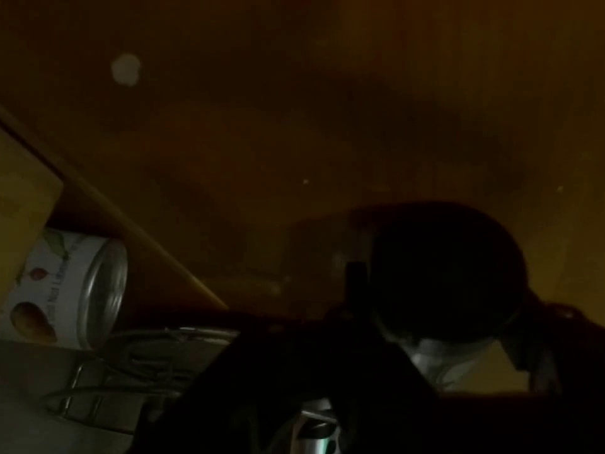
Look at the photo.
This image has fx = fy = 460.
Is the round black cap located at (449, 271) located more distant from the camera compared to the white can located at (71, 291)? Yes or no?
No
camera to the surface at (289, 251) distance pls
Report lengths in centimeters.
17.7 centimeters
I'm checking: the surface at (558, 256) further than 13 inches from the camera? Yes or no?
No
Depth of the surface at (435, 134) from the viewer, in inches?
4.5 inches
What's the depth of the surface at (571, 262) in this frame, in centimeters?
15.8 centimeters
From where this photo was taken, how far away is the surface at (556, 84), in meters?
0.097 meters
